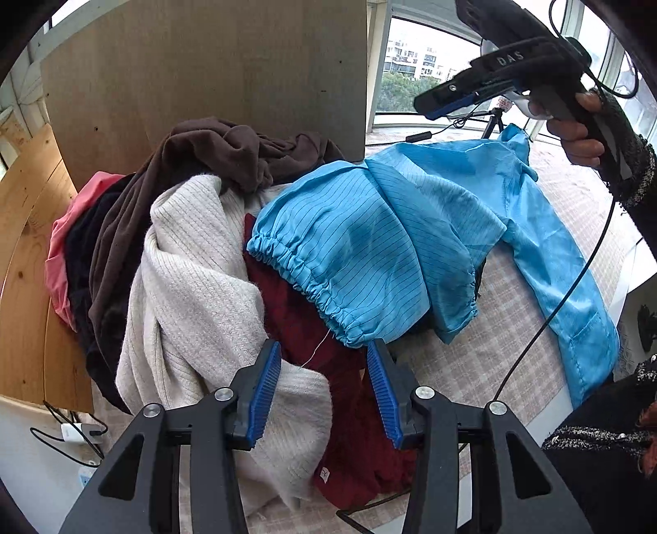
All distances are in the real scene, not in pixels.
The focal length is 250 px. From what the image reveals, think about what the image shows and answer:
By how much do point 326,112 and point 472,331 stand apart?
432 millimetres

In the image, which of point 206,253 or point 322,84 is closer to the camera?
point 206,253

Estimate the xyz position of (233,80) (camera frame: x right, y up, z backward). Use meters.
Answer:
(-0.152, 0.327, -0.303)

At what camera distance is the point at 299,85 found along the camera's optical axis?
1.083 feet

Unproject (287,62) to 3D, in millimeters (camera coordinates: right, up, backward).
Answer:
(-60, 344, -290)

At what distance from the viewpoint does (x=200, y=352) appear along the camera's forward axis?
125 millimetres

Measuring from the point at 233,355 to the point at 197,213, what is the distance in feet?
0.289

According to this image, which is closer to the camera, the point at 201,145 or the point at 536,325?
the point at 201,145

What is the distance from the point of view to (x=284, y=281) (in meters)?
0.153

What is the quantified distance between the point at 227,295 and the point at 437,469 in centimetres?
12.3

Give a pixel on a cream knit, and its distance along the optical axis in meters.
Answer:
(193, 279), 0.125 meters

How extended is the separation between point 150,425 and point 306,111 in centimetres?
46.4

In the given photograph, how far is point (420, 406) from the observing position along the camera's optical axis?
2.66 inches

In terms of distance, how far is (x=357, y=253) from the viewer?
0.162 meters

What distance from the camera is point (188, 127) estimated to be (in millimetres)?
151

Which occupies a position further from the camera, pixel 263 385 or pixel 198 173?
pixel 198 173

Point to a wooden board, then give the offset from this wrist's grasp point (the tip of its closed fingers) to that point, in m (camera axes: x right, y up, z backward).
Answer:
(214,74), offset (-0.179, 0.365, -0.149)

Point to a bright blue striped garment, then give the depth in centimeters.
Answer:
(370,247), 16.6 centimeters

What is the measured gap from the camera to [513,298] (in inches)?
13.30

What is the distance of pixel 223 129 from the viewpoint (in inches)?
6.15
